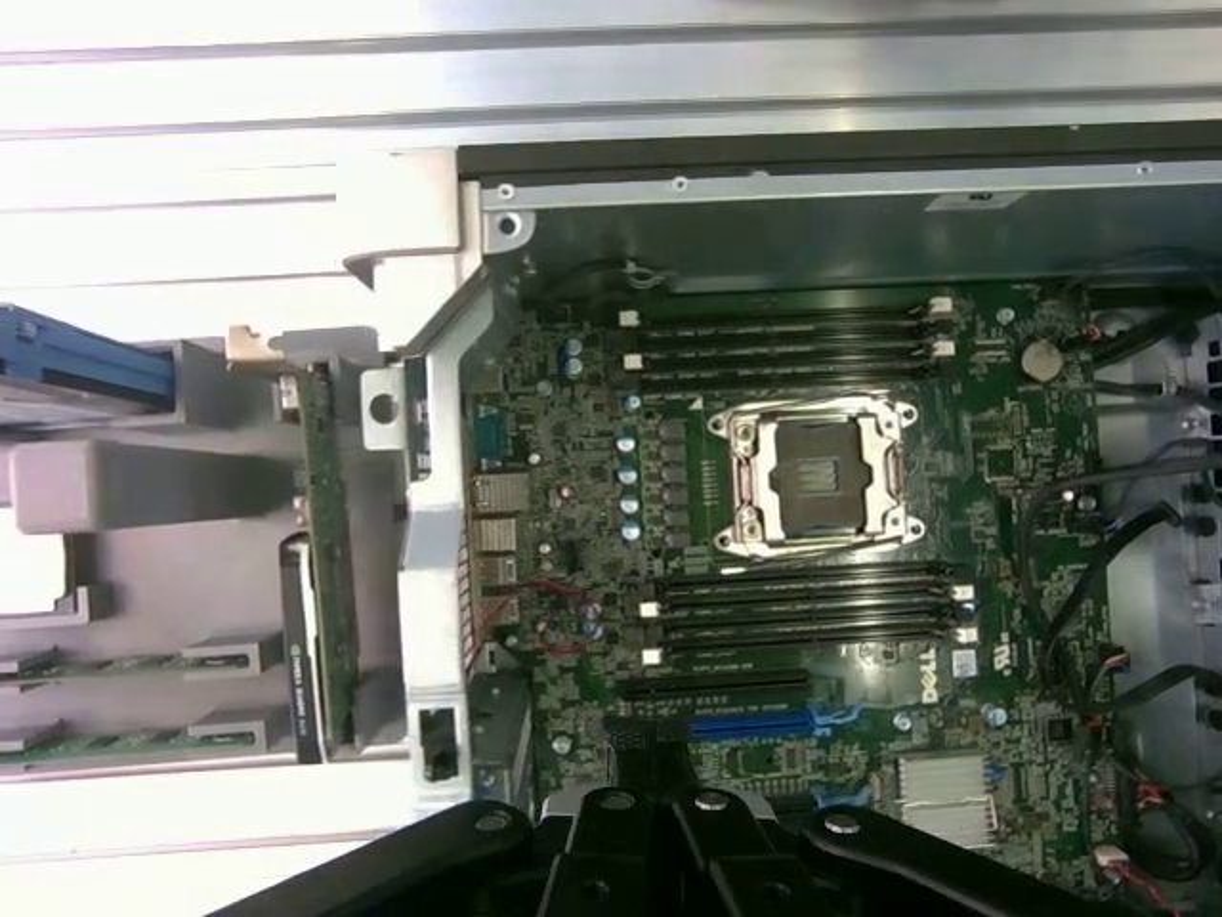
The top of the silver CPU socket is 0.9 inches above the table.
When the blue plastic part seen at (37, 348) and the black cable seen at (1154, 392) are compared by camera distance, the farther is the black cable.
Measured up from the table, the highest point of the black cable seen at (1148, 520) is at 1.4 inches.
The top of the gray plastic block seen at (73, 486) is 5.7 inches above the table.
